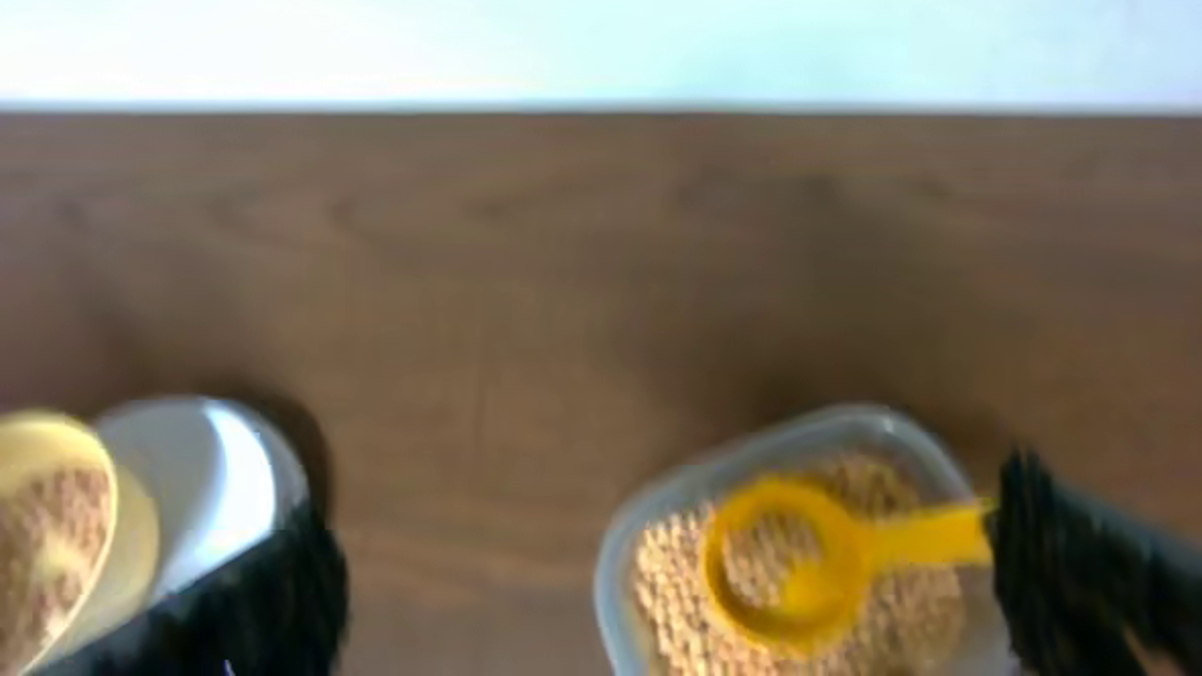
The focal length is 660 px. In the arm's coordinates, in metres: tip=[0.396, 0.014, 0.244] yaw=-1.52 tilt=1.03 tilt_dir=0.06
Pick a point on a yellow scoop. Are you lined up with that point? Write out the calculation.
Yellow scoop: at (827, 614)
Where the gripper would land if lowered vertically: below the image
Error right in the image ≈ 0.070 m
Error up in the image ≈ 0.022 m
Image right, in the arm's axes = (cos(yaw), sin(yaw)) = (cos(-1.52), sin(-1.52)) = (0.051, -0.999)
Image up, in the arm's axes = (-sin(yaw), cos(yaw)) = (0.999, 0.051)
Move = error right × image right + error up × image up = 0.070 × (0.051, -0.999) + 0.022 × (0.999, 0.051) = (0.026, -0.069) m
New position = tip + move = (0.396, 0.014) + (0.026, -0.069) = (0.422, -0.055) m
Length of the move = √(0.026² + (-0.069)²) = 0.074 m
Lined up (within 0.02 m)? 0.074 ≥ 0.02, so no
